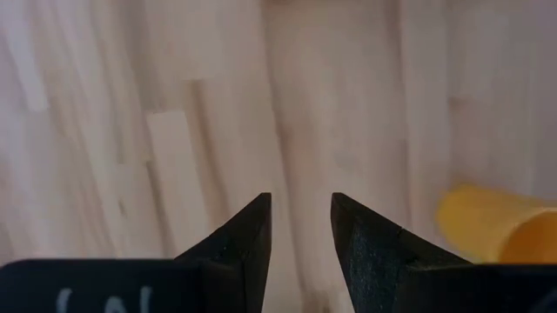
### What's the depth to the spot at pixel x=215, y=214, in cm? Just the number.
31.7

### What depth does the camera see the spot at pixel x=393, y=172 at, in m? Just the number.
0.314

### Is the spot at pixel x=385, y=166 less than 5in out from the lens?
Nope.

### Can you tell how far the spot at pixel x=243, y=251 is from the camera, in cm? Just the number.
6.2

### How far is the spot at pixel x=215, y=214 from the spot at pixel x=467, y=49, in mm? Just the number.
322

